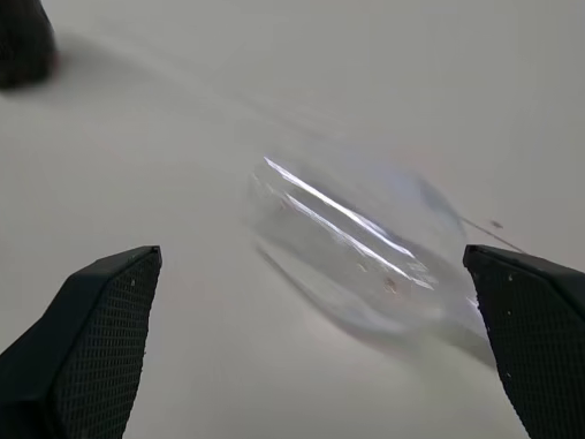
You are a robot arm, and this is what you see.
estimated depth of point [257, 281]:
0.221 meters
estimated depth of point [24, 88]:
0.309 meters
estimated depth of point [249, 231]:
0.240 meters
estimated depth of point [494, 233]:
0.244 meters
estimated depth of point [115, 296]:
0.075 meters
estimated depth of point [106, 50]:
0.339 meters
